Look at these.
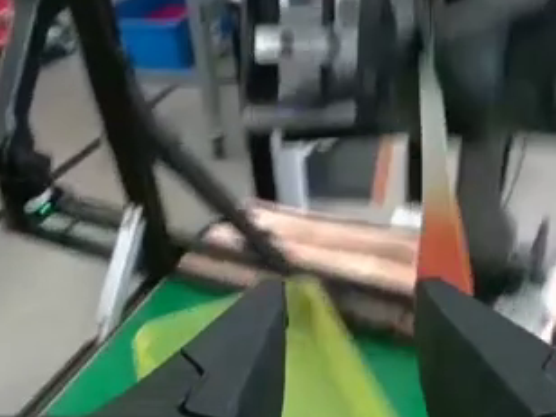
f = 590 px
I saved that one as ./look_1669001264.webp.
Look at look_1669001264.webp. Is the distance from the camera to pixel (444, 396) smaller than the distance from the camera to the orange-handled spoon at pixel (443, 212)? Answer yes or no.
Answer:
Yes
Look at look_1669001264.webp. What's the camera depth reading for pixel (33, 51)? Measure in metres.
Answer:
0.834
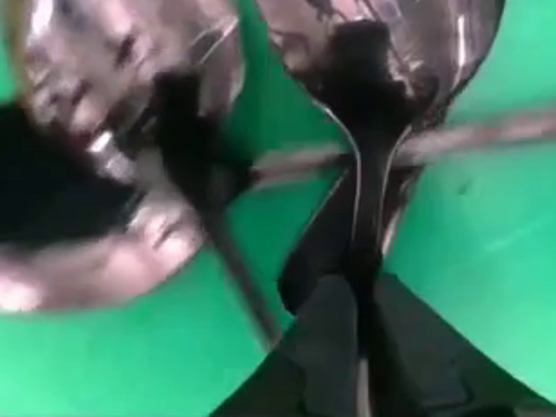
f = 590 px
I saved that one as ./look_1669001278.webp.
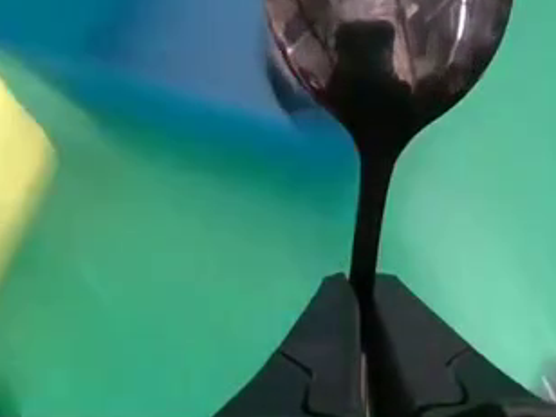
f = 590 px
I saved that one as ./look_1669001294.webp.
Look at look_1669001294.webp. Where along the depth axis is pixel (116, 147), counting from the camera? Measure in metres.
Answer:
0.301
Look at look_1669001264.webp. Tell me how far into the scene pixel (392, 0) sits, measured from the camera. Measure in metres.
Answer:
0.207
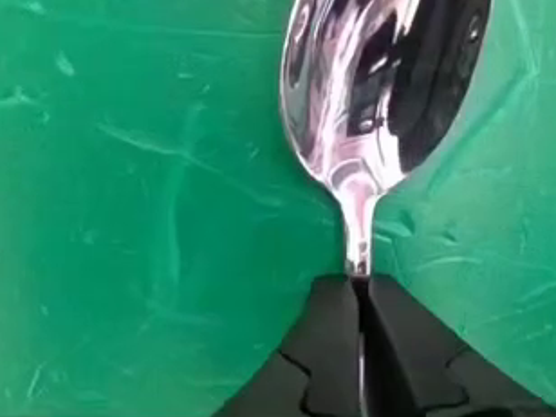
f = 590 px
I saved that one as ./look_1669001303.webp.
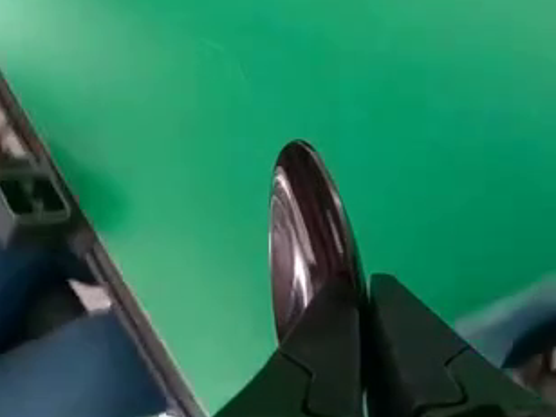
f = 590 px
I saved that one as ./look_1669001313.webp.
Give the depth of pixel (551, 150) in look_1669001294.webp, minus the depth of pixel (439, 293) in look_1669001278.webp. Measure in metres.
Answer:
0.140
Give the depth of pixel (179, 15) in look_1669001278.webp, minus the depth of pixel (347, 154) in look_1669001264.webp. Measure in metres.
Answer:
-2.120
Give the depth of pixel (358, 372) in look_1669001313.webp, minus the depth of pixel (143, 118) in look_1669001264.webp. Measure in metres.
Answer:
-0.524
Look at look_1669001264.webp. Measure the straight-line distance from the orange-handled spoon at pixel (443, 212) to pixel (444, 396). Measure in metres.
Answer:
0.103
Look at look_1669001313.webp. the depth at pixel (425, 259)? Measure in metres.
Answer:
0.276
